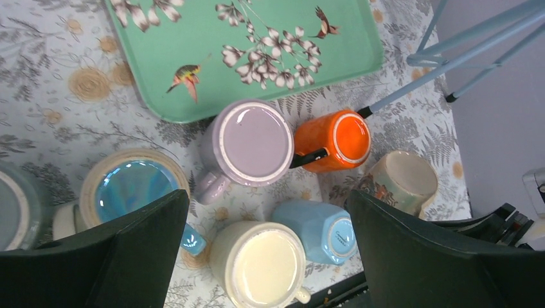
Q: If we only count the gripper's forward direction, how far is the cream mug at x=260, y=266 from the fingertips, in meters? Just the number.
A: 0.020
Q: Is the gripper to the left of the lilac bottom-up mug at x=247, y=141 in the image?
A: No
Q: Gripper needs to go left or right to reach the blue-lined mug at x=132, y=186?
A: left
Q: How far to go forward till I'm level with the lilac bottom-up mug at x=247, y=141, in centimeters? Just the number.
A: 13.1
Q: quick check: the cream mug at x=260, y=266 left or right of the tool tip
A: left
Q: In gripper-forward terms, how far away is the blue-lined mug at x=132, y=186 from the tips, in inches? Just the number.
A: 1.7
